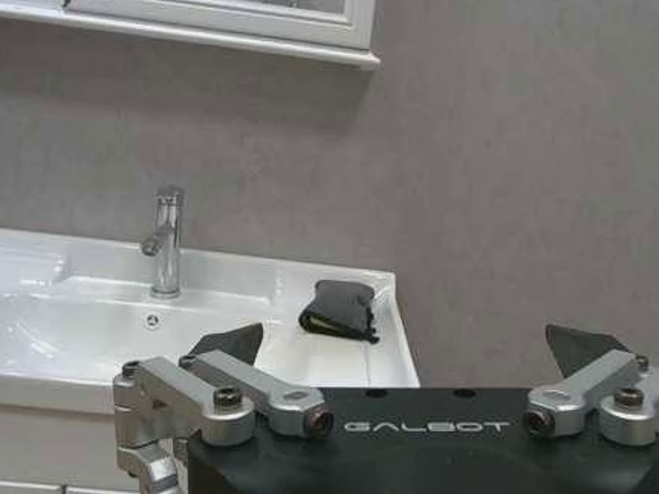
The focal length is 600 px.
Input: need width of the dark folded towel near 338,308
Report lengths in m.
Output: Around 0.108 m, I'd say.
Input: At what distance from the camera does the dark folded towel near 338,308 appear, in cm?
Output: It's 96.6 cm away.
